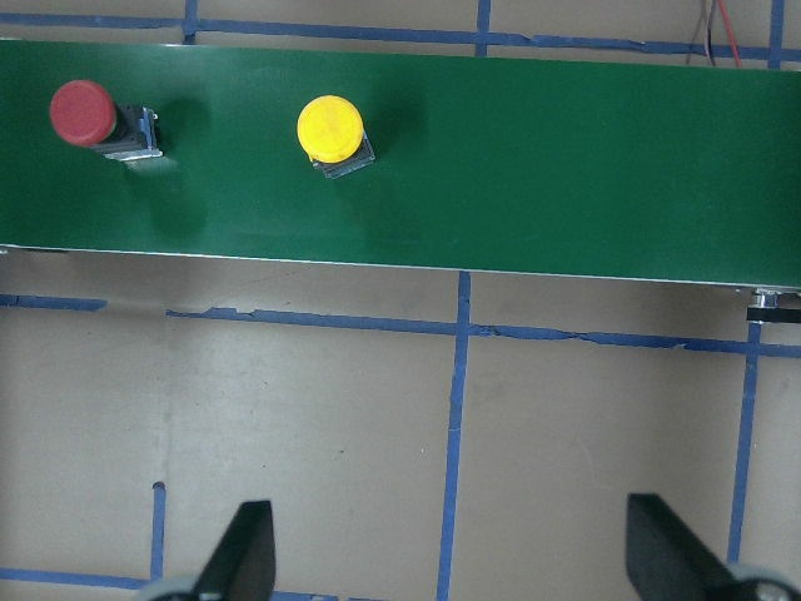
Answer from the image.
- can u tell if the yellow button located at x=331, y=127 is left or right of gripper
Format: JSON
- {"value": "left"}
- What lateral and vertical jog brings the TCP onto the line toward the red button located at x=84, y=112? Measure in cm. Roughly is fine. Format: JSON Count right and up as positive.
- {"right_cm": -20, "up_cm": 15}
- What forward distance along the gripper's pointing direction separates the fingertips from the yellow button located at x=331, y=127? Measure in cm. Roughly is fine. Format: JSON
- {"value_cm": 20}
- how far do the fingers have to go forward to get to the red button located at x=84, y=112
Measure in cm. Roughly is fine. Format: JSON
- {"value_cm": 20}
